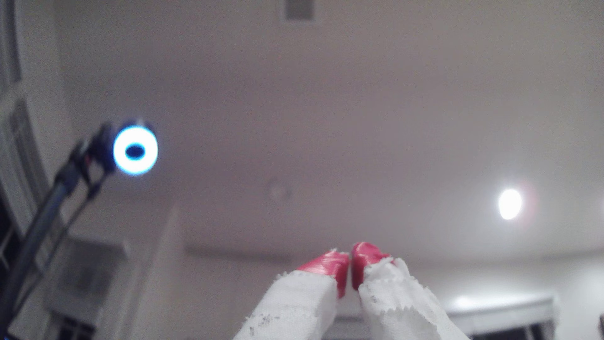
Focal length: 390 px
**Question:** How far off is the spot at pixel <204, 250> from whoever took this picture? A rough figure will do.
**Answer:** 220 cm

